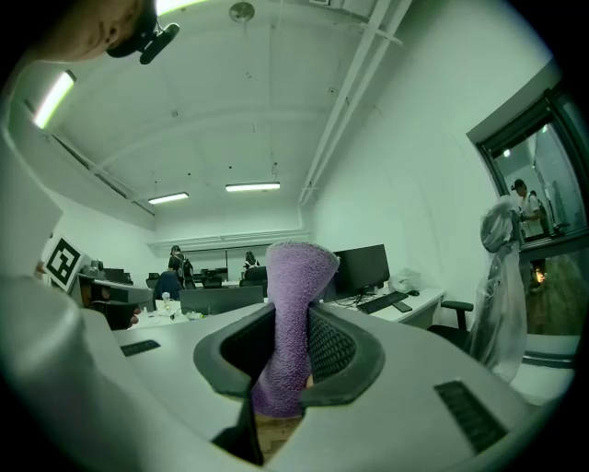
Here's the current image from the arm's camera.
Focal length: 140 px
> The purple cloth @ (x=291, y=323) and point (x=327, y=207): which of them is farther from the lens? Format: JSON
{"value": "point (x=327, y=207)"}
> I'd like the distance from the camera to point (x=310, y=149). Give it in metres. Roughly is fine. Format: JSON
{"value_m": 2.7}
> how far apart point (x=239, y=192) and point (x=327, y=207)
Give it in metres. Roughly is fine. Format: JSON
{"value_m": 2.5}
